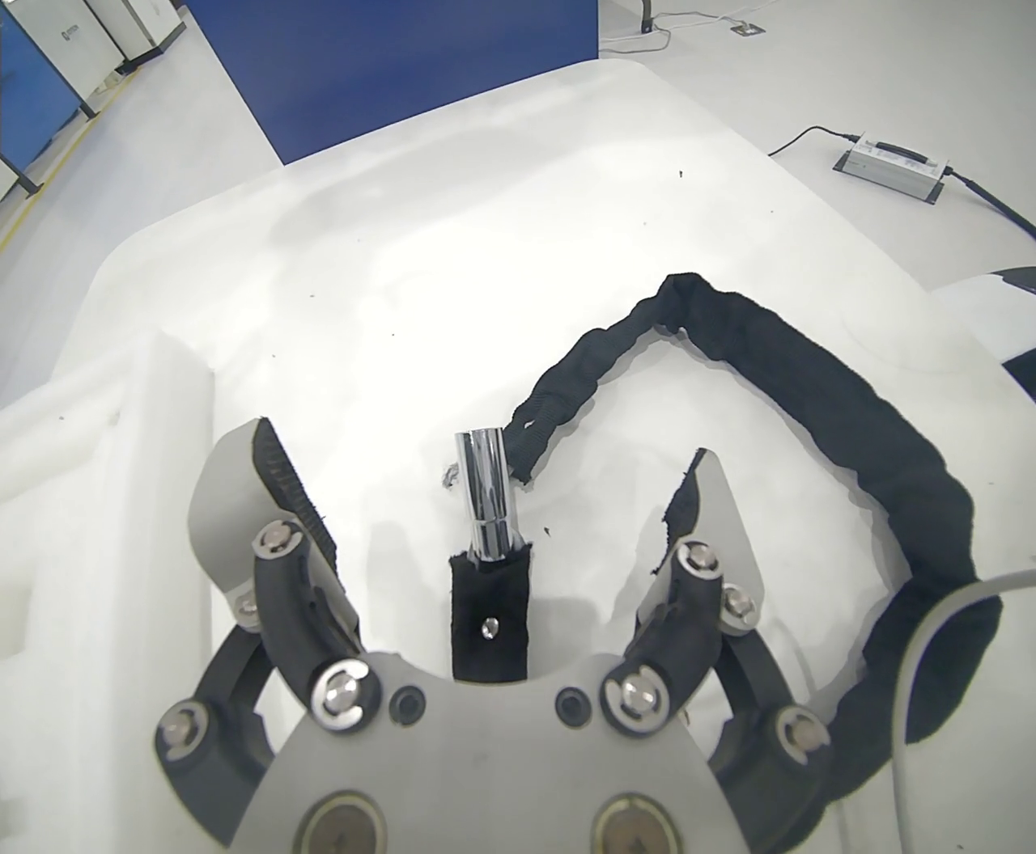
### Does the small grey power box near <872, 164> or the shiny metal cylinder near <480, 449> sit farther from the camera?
the small grey power box

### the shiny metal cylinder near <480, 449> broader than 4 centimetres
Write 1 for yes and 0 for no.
0

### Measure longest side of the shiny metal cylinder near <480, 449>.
4.8 centimetres

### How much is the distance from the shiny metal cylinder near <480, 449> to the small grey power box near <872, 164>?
161.4 centimetres

